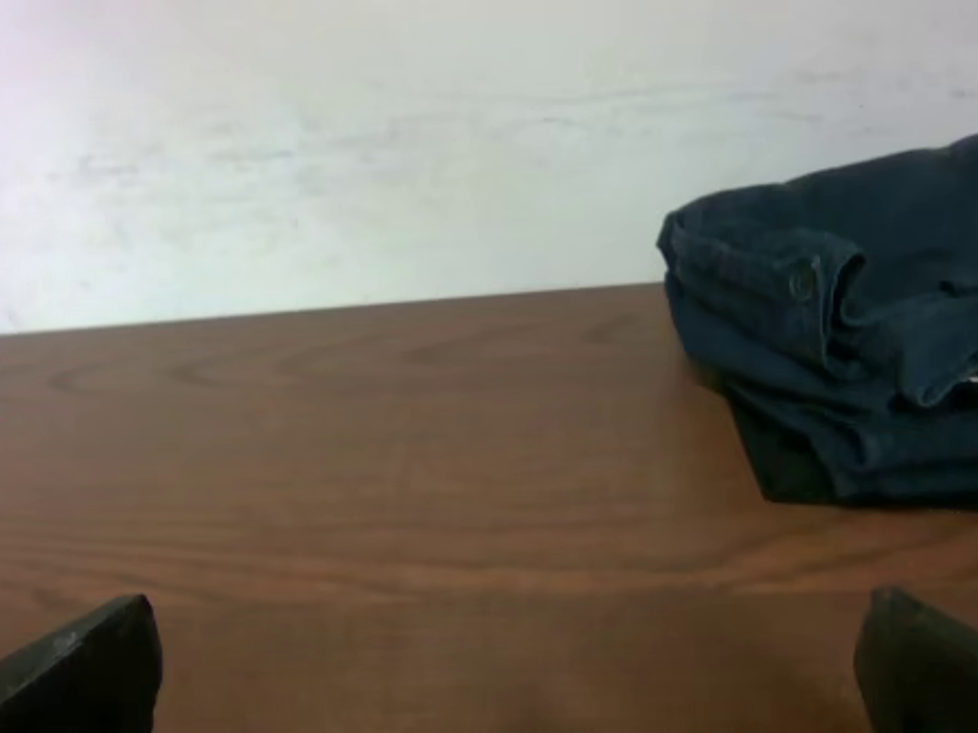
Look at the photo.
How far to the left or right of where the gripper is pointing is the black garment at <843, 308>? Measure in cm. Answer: right by 15.0
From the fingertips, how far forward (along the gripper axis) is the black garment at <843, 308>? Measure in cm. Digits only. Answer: 23.1
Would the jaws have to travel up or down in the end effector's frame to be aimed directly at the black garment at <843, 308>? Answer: down
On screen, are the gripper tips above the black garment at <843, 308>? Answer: no
